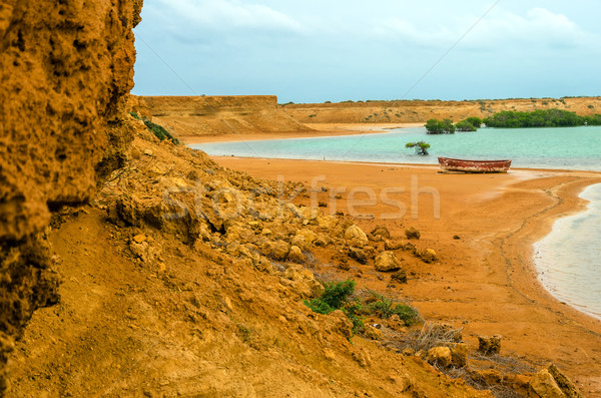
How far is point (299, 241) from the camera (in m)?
8.680
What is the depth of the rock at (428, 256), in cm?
922.7
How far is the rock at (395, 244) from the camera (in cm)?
967.2
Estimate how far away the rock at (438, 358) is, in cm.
507.8
